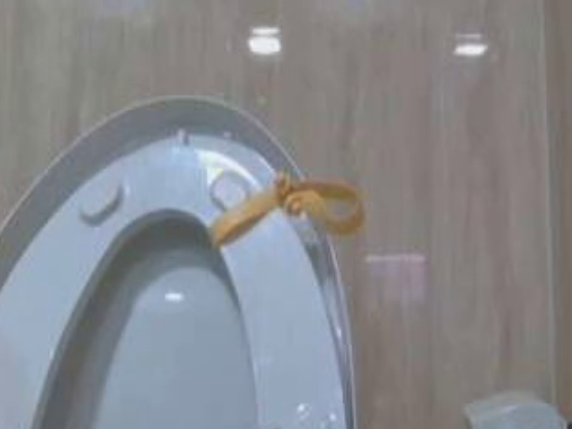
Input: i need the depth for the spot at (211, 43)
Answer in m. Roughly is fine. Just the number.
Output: 0.98
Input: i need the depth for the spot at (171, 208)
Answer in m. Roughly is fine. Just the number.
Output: 0.62
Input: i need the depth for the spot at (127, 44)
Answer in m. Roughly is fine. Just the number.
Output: 0.99
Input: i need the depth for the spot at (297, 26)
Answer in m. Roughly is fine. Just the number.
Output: 0.97
